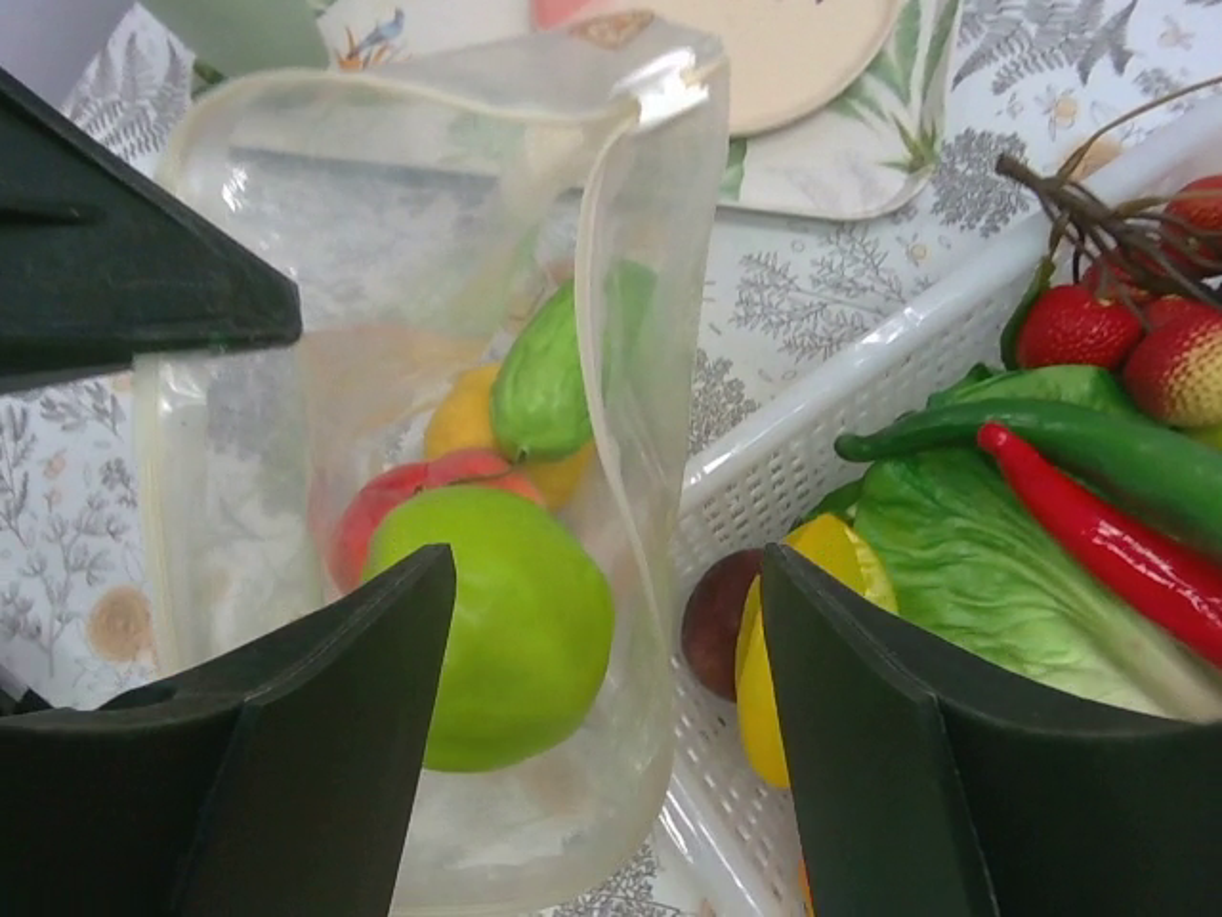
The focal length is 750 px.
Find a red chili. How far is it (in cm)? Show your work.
Pixel: (1127, 554)
Edge pixels: (1086, 569), (1125, 514)
Apparent span = sqrt((1125 - 1086)**2 + (569 - 514)**2) = 67 px
Actual span ~ 2.1 cm
Depth = focal length * actual span / apparent span = 750 * 2.1 / 67 = 23.5 cm
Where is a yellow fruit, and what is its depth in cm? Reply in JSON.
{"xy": [758, 707], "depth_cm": 25.6}
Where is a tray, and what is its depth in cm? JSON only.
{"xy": [841, 421], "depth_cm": 28.8}
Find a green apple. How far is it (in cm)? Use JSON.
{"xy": [506, 621], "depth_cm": 18.8}
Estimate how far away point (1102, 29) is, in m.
0.404
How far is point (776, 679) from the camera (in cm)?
13.5
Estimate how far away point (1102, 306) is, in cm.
26.9
